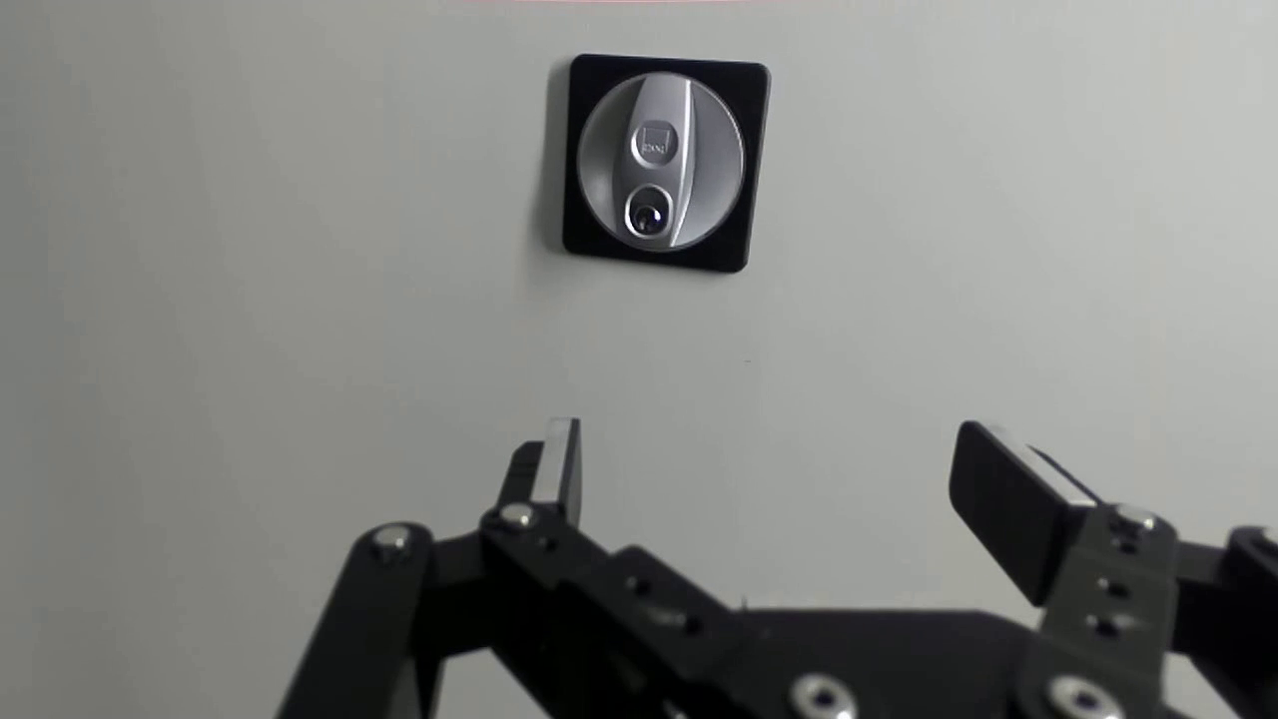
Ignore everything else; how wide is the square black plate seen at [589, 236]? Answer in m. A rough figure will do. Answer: 0.09
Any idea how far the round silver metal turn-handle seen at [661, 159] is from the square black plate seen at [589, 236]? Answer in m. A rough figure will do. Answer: 0.05
